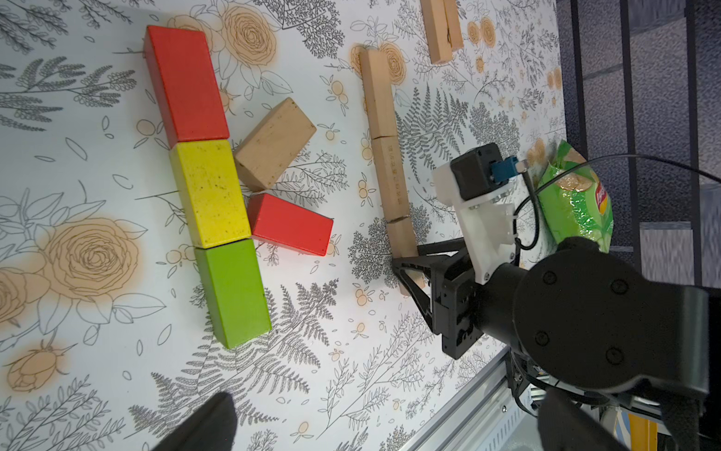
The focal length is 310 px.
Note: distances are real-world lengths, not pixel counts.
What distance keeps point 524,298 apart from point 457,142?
0.283 metres

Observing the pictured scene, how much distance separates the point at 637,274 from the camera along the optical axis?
0.124 meters

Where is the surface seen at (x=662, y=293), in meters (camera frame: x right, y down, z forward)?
(0.122, 0.026, 0.116)

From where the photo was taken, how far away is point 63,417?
17.9cm

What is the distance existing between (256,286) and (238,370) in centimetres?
6.7

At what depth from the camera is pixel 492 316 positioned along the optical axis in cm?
23.6

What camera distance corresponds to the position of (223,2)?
0.230m

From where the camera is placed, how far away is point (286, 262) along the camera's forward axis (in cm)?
25.5

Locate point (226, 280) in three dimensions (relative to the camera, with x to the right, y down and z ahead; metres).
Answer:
(-0.082, 0.032, 0.200)

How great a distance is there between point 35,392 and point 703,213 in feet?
2.926

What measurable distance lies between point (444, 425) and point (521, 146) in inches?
16.01

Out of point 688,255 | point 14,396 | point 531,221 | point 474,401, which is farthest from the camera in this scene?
point 688,255

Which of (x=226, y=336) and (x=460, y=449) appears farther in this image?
(x=460, y=449)

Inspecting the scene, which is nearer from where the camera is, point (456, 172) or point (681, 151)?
point (456, 172)

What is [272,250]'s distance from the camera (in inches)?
9.77

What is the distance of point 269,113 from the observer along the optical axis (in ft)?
0.766

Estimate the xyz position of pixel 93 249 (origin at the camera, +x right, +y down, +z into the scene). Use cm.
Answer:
(-15.0, 1.3, 18.7)

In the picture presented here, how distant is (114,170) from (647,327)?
277 millimetres

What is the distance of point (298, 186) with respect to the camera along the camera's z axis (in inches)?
10.34

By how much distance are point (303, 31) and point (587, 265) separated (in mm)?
261

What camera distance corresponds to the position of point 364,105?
1.000 ft

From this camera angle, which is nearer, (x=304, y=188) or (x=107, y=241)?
(x=107, y=241)

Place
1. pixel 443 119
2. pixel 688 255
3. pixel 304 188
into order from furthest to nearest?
pixel 688 255, pixel 443 119, pixel 304 188
